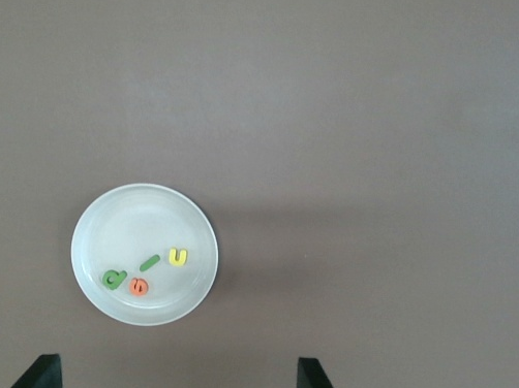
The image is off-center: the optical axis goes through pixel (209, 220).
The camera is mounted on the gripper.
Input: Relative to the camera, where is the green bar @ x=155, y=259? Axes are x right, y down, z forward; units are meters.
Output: [-0.075, 0.055, 0.559]
